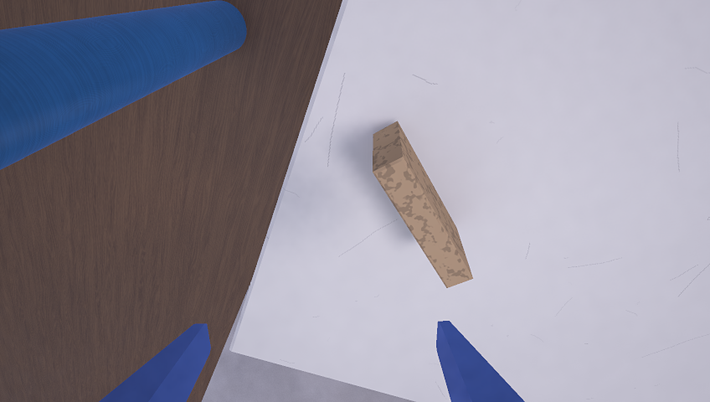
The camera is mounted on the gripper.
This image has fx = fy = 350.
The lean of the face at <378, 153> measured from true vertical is 0 deg.
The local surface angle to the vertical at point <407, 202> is 90 deg.
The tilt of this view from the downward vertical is 32 deg.
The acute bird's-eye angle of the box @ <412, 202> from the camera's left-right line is 59 deg.
